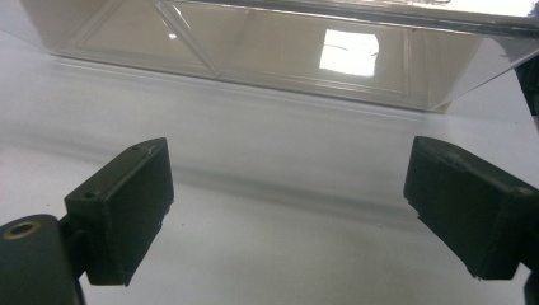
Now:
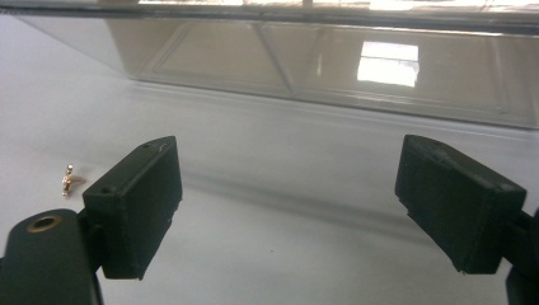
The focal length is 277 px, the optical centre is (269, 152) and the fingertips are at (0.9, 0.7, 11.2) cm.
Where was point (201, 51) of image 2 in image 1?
[127, 28]
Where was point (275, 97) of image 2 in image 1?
[199, 77]
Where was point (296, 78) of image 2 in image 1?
[222, 59]
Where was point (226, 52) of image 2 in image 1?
[153, 31]
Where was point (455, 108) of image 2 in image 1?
[366, 91]
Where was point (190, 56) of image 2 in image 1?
[116, 33]
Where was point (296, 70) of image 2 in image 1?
[222, 51]
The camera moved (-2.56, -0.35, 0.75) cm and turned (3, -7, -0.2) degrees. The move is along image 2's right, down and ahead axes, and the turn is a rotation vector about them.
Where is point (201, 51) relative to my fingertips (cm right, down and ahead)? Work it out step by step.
Match in image 1: (127, 28)
Lens distortion: small
With the camera's turn undone = (127, 28) rotated by (-3, 7, 0.2) degrees = (170, 50)
Disparity in x = 170 - 201 = -31 px
Pixels from centre = 170 - 269 = -99 px
Depth = (focal length * move right - pixels from centre * move ahead) / disparity = (277 * (-2.56) - (-99) * 0.75) / (-31) = (-709.12 - (-74.25)) / (-31) = -634.87 / (-31) = 20.5 cm
Right of the camera = (x - centre x) * depth / focal length = (201 - 269) * 20.5 / 277 = -5.0 cm
Down from the camera = (y - centre y) * depth / focal length = (51 - 152) * 20.5 / 277 = -7.5 cm
From the fingertips = (right, down, depth) - fingertips = (-5.0, -7.5, 20.5) - (0.9, 0.7, 11.2) = (-5.9, -8.2, 9.3) cm
Between the fingers? no
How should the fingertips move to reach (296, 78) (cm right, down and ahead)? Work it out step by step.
Match in image 1: (222, 59)
Lens distortion: small
With the camera's turn undone = (222, 59) rotated by (-3, 7, 0.2) degrees = (257, 76)
Disparity in x = 257 - 296 = -39 px
Pixels from centre = 257 - 269 = -12 px
Depth = (focal length * move right - pixels from centre * move ahead) / disparity = (277 * (-2.56) - (-12) * 0.75) / (-39) = (-709.12 - (-9)) / (-39) = -700.12 / (-39) = 18.0 cm
Right of the camera = (x - centre x) * depth / focal length = (296 - 269) * 18.0 / 277 = 1.8 cm
Down from the camera = (y - centre y) * depth / focal length = (78 - 152) * 18.0 / 277 = -4.8 cm
From the fingertips = (right, down, depth) - fingertips = (1.8, -4.8, 18.0) - (0.9, 0.7, 11.2) = (0.9, -5.5, 6.8) cm
Between the fingers? no
